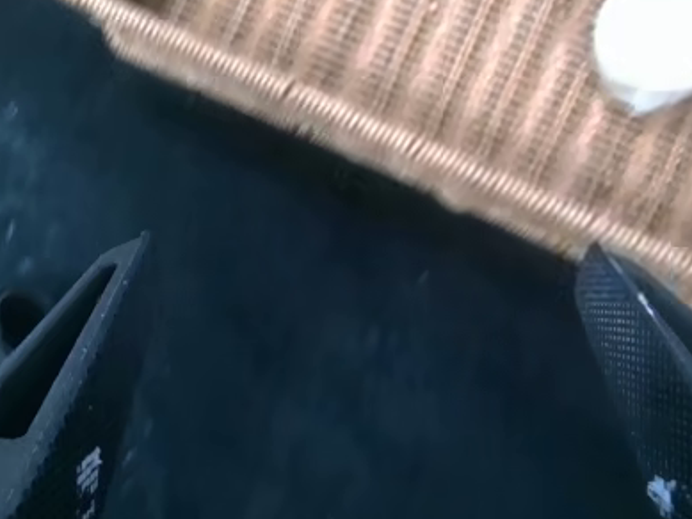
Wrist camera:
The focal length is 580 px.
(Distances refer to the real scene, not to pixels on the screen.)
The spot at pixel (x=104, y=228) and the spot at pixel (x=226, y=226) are 6.7 cm apart.
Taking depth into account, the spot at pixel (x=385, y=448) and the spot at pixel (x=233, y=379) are 8.4 cm apart.
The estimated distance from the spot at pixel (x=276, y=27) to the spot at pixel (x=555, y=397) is 23.4 cm.
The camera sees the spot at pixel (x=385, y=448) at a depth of 28.4 cm.
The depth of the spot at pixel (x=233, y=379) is 29.3 cm.
